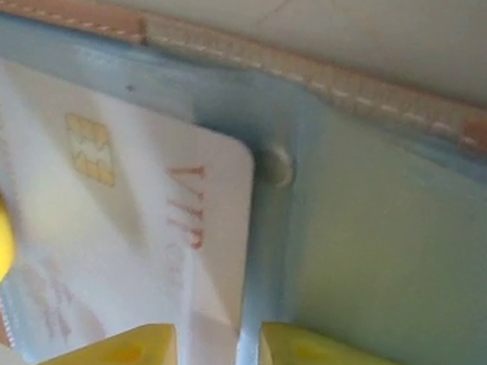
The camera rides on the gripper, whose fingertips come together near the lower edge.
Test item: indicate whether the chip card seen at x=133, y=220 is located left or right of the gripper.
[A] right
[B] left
[B]
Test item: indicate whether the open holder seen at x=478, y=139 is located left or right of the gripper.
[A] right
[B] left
[A]
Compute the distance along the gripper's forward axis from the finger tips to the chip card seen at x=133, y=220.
1.0 centimeters
